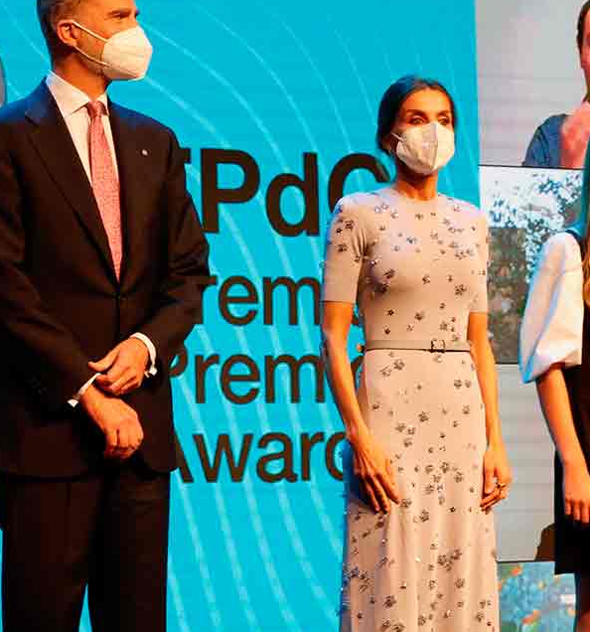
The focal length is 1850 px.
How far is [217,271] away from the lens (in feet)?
16.1

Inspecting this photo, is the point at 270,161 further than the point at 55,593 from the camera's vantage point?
Yes

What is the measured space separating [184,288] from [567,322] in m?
0.87

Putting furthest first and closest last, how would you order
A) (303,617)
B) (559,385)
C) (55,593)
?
(303,617) > (559,385) > (55,593)

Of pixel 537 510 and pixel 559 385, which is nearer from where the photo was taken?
pixel 559 385

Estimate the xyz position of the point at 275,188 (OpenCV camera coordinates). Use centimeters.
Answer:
(-5, -34, 501)

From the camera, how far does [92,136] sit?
3296 millimetres

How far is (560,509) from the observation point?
3.80m

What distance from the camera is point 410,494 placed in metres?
3.51

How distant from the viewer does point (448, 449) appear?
355 centimetres

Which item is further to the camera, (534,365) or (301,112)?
(301,112)

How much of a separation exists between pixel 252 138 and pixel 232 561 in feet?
3.71

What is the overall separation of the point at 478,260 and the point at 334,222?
11.6 inches

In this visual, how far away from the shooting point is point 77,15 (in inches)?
129

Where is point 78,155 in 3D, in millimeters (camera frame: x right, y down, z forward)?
(-379, -282, 3257)

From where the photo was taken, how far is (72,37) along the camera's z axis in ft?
10.8

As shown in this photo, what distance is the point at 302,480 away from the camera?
497 centimetres

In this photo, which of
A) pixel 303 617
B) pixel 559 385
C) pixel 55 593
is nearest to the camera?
pixel 55 593

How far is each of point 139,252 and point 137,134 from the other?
23cm

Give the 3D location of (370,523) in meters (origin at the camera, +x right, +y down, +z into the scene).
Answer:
(0.14, 0.39, 3.53)

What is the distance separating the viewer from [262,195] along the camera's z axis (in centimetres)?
500

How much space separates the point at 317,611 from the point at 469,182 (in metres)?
1.28

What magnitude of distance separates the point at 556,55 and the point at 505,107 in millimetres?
247
